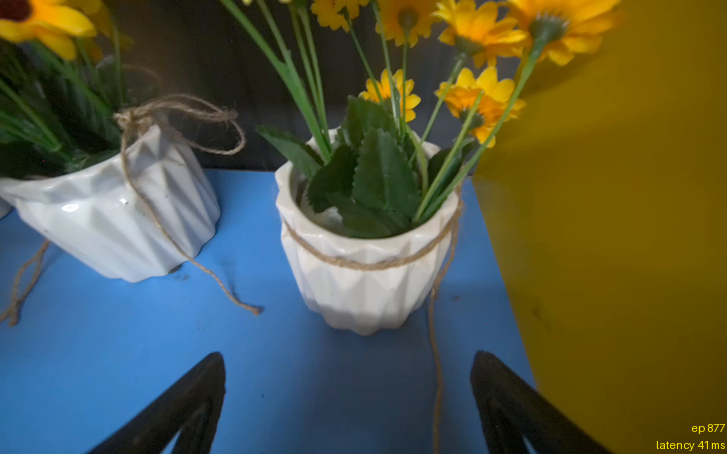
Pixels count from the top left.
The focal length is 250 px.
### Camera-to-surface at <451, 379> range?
Approximately 14.1 cm.

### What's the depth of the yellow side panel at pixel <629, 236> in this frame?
Approximately 9.4 cm.

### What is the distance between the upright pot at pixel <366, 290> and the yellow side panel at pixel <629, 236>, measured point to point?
Approximately 10.2 cm.

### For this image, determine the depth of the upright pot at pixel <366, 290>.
Approximately 11.8 cm.

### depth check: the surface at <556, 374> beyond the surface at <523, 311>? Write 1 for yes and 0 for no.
0

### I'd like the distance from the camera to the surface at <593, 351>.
Approximately 10.7 cm.

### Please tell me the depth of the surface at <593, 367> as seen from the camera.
Approximately 10.6 cm.

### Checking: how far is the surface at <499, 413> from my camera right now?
Approximately 8.2 cm.

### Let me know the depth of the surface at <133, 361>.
Approximately 14.9 cm.

